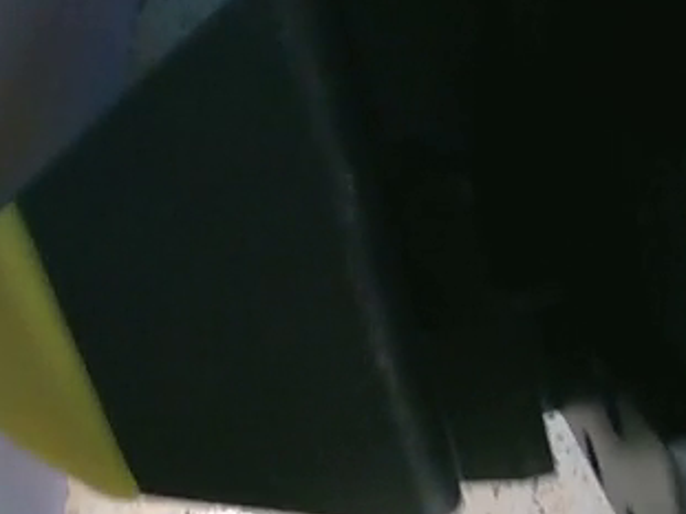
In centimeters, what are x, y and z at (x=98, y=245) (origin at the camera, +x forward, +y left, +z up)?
(8.3, 2.4, 0.1)

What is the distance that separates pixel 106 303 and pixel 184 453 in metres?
0.018

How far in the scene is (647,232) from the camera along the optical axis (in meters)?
0.072

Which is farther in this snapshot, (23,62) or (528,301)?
(23,62)

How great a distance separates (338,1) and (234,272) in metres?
0.027

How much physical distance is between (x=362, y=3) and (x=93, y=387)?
4.6cm

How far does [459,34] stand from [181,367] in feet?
0.135

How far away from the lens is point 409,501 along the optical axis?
0.287 feet

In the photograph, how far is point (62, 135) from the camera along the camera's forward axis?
13.0 cm

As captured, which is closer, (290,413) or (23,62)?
(290,413)

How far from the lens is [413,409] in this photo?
0.085 m

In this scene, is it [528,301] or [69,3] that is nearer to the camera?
[528,301]

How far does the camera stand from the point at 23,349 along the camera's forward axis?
8.9cm

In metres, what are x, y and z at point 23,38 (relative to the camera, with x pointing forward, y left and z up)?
(0.128, 0.048, 0.033)

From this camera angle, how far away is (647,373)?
7.7cm

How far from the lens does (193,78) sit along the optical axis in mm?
77

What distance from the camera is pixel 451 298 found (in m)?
0.089

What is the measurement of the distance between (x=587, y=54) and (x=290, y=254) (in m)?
0.032

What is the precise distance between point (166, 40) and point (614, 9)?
8.4 cm

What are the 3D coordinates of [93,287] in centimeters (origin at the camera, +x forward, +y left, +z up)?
(8.4, 2.5, -0.3)

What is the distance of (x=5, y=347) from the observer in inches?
3.63
